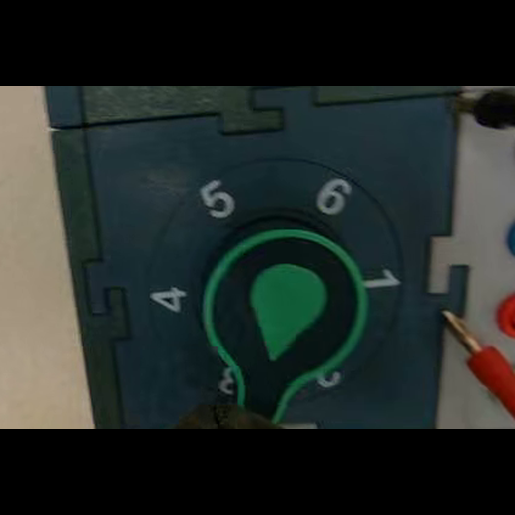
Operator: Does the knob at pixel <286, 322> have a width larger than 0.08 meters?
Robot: No
